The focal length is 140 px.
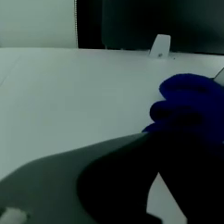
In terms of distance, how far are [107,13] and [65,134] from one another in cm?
21.2

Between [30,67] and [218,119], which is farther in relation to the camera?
[30,67]

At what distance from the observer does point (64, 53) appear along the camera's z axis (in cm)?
30.0

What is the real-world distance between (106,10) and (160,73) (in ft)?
0.544

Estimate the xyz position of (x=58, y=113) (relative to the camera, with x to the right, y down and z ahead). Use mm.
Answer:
(-80, 4, 223)

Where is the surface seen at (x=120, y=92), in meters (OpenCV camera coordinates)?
(0.014, -0.034, 0.245)

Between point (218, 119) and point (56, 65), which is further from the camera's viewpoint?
point (56, 65)

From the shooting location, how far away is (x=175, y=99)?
0.116 meters

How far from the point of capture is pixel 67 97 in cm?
23.8

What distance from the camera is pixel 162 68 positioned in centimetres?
27.7

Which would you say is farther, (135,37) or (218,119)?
(135,37)

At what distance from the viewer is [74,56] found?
295mm

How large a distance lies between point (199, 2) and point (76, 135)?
32.9 centimetres

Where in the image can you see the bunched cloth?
(191, 101)

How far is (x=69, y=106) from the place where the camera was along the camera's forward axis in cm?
22.9

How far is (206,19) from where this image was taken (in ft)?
0.705

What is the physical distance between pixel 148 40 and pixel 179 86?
0.638 feet

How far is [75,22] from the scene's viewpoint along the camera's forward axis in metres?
0.397
